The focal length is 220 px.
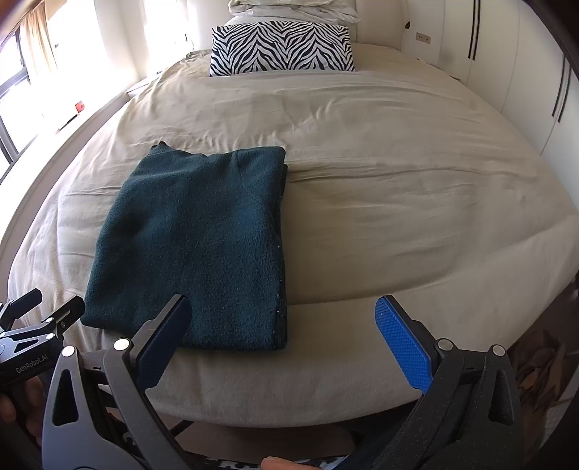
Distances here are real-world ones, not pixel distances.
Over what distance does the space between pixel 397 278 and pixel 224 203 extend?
0.660 feet

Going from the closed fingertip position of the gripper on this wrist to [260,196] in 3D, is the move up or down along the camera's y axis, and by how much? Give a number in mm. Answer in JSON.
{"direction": "up", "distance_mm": 75}

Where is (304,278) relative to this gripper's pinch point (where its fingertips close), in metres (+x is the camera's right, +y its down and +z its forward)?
(0.021, 0.008, 0.085)

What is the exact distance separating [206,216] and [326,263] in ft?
0.438

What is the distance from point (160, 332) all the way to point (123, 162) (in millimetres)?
460

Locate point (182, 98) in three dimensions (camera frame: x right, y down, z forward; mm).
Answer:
(-312, -423, 557)

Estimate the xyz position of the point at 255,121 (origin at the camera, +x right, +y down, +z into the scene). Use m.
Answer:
(-0.053, -0.230, 0.415)

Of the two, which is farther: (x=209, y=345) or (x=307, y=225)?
(x=307, y=225)

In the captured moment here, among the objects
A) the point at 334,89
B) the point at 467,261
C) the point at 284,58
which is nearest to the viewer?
the point at 467,261

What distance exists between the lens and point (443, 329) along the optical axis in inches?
6.61

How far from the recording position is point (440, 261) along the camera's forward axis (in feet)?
0.693

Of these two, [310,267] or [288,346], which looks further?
[310,267]

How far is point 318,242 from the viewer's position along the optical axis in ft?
0.776

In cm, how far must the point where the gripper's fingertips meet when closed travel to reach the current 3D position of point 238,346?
6.8

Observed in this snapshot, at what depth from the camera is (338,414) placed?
0.442 feet

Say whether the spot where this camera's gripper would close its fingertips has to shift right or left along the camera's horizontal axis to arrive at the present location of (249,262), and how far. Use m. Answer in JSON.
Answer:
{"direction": "left", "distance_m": 0.028}

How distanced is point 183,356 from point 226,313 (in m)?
0.070

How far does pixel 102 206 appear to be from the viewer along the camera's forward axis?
302 millimetres

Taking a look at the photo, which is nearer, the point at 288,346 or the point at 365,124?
the point at 288,346

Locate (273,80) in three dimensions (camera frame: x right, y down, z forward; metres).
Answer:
(-0.024, -0.473, 0.574)

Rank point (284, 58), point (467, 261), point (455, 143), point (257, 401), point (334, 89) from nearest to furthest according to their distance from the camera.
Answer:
point (257, 401), point (467, 261), point (455, 143), point (334, 89), point (284, 58)

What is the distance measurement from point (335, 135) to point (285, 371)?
0.367 m

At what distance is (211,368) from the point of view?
16.6 centimetres

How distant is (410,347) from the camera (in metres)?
0.067

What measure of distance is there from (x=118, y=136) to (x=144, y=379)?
65.2 centimetres

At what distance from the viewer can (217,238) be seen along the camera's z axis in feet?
0.685

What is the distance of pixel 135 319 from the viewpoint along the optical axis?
0.167 meters
